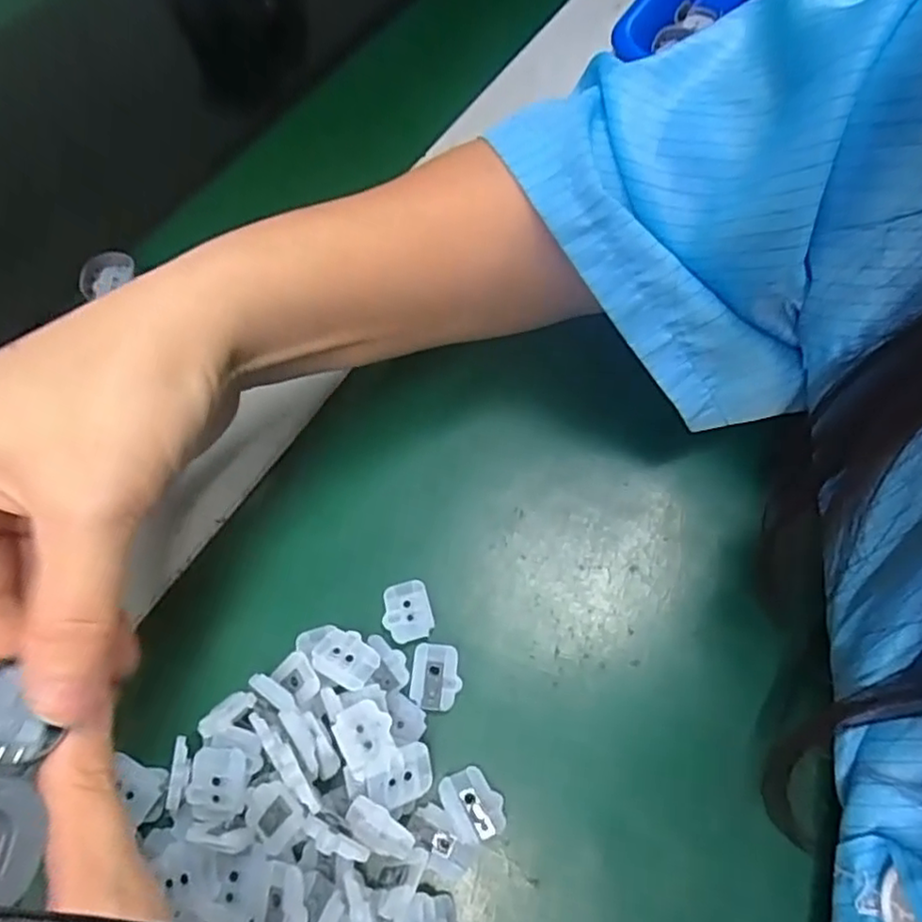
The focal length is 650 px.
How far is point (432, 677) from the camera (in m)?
0.221
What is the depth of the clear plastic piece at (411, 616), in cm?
23.5
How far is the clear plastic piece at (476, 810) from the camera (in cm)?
20.6
